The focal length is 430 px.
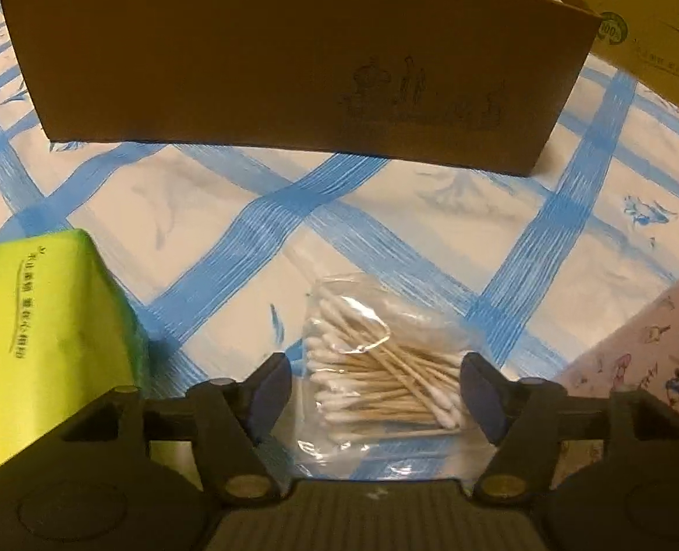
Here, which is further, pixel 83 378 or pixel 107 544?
pixel 83 378

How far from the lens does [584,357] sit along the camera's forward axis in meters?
0.151

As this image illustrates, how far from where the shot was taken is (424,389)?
0.169 meters

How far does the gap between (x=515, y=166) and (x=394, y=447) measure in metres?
0.186

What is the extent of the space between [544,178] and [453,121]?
8.1cm

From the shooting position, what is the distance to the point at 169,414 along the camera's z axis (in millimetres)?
89

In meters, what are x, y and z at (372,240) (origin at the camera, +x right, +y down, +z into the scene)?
(0.016, -0.018, 0.219)

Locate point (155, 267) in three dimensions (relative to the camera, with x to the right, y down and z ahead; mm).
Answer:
(-92, -3, 203)

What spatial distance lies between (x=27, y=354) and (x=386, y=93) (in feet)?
0.663

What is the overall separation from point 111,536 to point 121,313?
0.355 feet

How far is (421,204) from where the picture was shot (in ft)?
0.775

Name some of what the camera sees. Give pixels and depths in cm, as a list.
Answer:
- blue checked cloth [249, 237]: 21.5 cm
- green tissue pack [10, 370]: 8.7 cm
- brown box [302, 63]: 20.3 cm

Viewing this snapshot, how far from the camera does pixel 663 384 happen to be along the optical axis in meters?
0.095

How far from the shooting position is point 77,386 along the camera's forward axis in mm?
96

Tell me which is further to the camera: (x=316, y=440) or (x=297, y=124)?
(x=297, y=124)

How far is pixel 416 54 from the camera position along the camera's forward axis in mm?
194

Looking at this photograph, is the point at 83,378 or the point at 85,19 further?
the point at 85,19

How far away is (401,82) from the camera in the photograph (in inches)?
8.25
